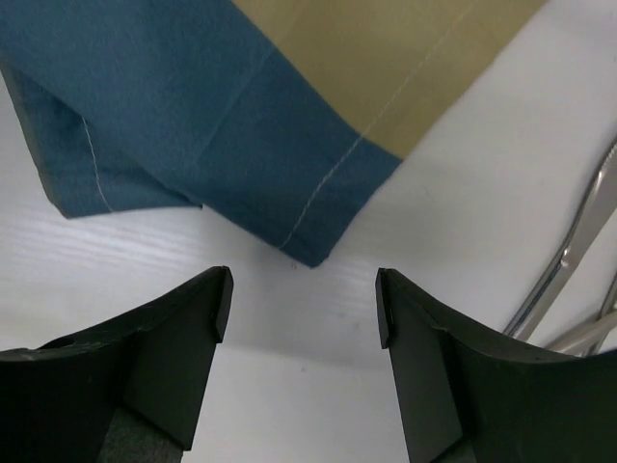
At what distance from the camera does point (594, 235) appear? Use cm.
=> 19.6 cm
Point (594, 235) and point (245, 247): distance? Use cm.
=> 18.0 cm
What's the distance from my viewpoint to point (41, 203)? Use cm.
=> 15.6 cm
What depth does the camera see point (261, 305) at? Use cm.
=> 18.6 cm
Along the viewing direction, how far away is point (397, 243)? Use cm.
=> 18.3 cm
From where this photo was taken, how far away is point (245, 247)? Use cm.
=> 17.5 cm
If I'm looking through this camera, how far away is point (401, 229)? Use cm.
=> 18.0 cm
